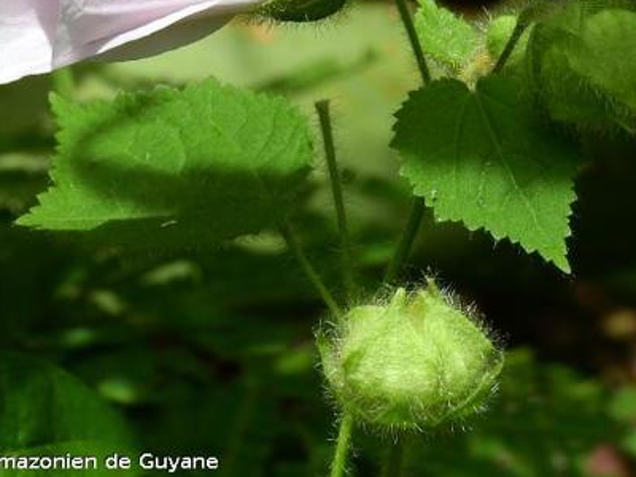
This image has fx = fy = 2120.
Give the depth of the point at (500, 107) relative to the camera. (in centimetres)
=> 24.5 centimetres
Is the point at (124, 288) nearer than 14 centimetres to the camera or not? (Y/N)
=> N
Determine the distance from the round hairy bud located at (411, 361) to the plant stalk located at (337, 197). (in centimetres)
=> 2.7 centimetres
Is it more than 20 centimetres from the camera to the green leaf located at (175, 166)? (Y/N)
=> Y
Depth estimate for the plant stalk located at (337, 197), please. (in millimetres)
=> 250 millimetres
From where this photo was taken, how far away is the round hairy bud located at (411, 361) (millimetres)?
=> 231 millimetres
